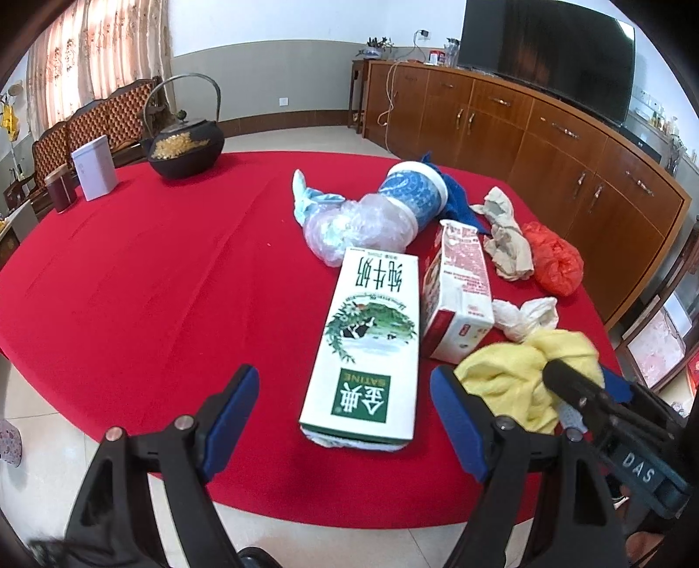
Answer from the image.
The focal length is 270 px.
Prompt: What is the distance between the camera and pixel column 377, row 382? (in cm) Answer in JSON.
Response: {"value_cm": 12.6}

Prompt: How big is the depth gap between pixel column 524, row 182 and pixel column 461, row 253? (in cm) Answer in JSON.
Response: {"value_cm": 73.6}

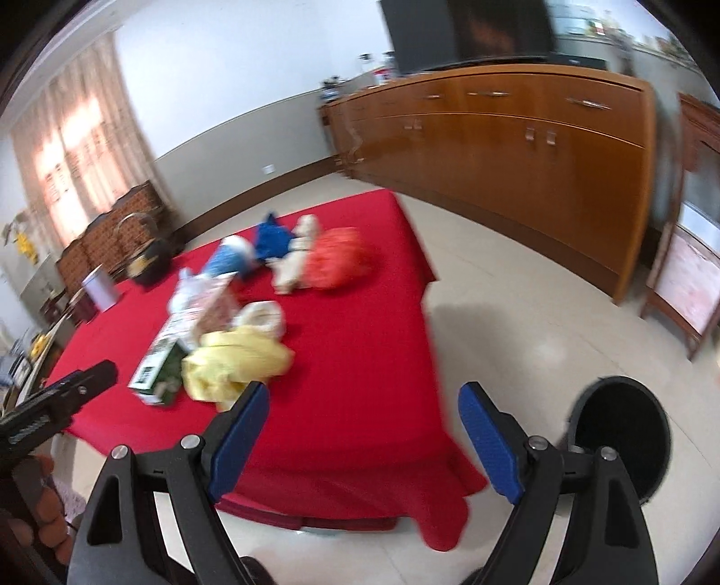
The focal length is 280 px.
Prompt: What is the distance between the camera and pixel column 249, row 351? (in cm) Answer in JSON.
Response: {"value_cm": 21.1}

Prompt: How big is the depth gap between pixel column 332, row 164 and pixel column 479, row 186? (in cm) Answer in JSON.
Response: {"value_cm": 158.4}

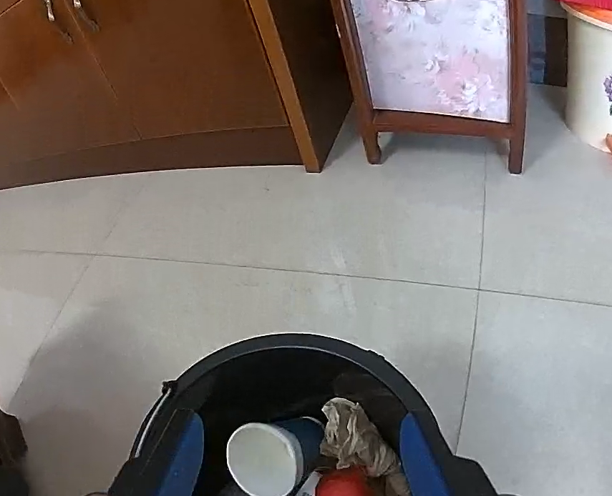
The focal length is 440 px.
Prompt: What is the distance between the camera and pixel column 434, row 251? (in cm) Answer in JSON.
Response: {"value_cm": 67.8}

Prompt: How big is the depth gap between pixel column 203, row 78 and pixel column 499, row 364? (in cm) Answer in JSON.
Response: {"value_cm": 25.7}

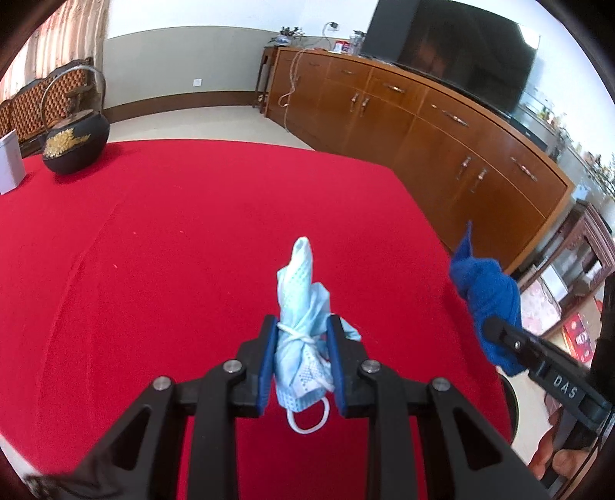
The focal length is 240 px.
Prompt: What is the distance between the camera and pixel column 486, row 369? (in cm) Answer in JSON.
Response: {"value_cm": 17.0}

